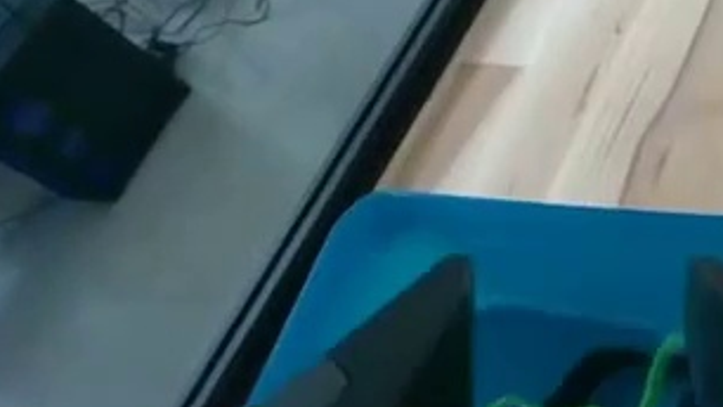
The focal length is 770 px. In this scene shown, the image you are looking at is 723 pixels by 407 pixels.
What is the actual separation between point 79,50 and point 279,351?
2327 millimetres

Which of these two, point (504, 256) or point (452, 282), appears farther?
point (504, 256)

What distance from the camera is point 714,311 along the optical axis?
0.087 meters

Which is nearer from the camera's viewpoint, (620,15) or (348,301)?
(348,301)

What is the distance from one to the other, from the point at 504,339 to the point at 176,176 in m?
2.181

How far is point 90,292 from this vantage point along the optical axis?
2334 mm

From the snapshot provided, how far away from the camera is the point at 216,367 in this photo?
348 millimetres

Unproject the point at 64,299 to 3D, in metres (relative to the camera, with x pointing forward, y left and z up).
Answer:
(2.408, 0.826, -0.268)

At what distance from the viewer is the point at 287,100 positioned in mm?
2205

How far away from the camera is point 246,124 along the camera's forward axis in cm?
227.5

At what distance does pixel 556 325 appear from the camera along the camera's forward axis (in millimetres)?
258

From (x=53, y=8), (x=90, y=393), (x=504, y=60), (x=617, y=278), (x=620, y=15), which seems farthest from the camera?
(x=53, y=8)

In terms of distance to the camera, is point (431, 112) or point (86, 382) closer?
point (431, 112)

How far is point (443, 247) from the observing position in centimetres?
26.3

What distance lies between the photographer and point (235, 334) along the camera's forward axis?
35.4 centimetres

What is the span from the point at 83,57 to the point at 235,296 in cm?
96.9

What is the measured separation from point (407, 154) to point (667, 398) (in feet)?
0.600

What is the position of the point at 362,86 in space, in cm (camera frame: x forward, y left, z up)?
(199.5, -1.0, 30.2)

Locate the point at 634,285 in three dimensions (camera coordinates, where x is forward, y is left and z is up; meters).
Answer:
(0.214, -0.079, -0.024)

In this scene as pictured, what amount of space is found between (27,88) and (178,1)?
793 millimetres

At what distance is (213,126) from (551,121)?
7.035 ft

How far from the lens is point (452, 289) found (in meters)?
0.093

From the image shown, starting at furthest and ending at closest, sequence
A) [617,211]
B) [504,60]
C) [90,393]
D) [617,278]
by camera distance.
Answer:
1. [90,393]
2. [504,60]
3. [617,278]
4. [617,211]
